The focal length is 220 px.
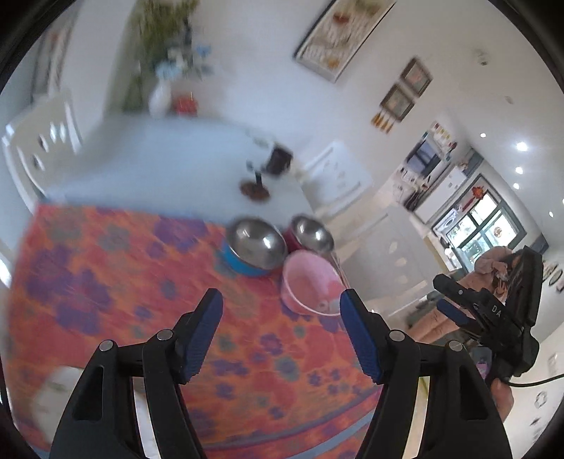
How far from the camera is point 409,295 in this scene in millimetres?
624

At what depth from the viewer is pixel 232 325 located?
1.075 feet

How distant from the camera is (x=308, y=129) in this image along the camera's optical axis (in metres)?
1.079

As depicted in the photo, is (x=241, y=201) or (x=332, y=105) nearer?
(x=241, y=201)

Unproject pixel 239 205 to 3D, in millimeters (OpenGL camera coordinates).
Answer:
(-102, 77, -549)

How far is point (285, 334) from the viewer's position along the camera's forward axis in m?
0.360

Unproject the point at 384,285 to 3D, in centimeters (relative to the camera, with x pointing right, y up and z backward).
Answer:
(37.6, -17.7, -70.0)

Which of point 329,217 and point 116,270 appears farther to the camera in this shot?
point 329,217

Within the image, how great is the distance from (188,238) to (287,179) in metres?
0.481

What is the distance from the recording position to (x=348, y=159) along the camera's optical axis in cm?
92.7

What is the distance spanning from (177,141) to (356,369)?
0.806 meters

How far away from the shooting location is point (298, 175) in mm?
1139

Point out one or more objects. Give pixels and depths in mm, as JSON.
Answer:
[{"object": "white table", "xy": [159, 159], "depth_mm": 516}, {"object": "orange floral cloth", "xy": [123, 282], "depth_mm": 273}, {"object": "pink plastic bowl", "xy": [310, 282], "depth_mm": 460}]

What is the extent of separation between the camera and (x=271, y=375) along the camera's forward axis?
296 millimetres

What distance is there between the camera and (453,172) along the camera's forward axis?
3720 millimetres

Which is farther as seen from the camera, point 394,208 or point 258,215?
point 394,208

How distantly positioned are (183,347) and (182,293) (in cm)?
28.4

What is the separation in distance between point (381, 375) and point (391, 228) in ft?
2.580
